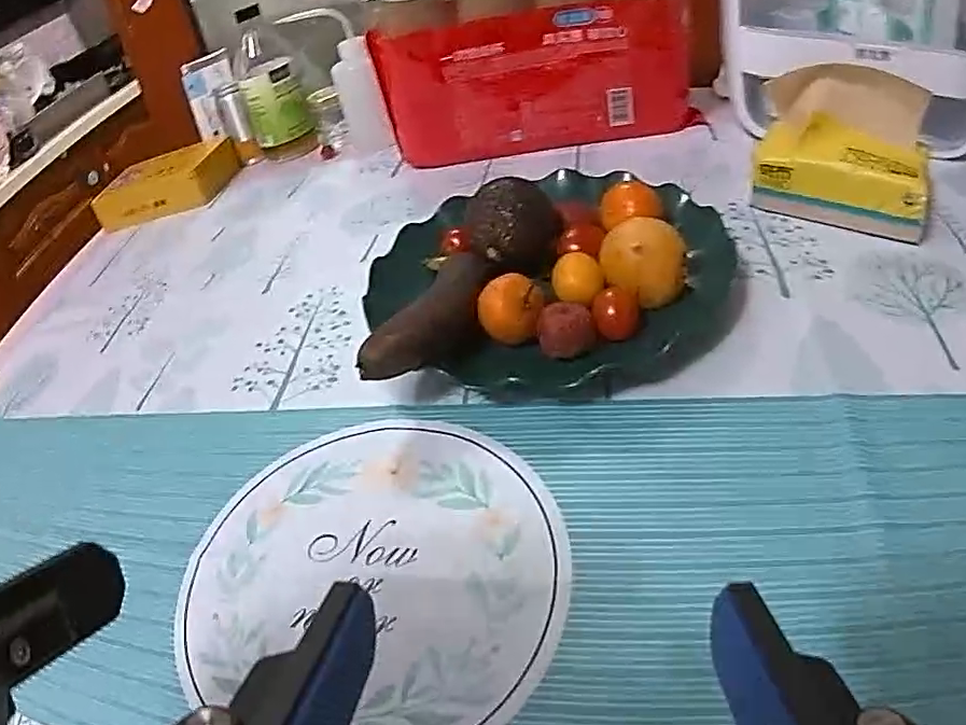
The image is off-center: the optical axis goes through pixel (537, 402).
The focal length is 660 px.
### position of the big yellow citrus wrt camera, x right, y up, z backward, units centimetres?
6.0, 9.2, -36.9

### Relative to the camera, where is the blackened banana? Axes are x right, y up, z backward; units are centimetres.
-6.4, 5.3, -34.5

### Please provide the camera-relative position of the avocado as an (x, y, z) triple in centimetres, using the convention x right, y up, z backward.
-2.0, 12.4, -40.3

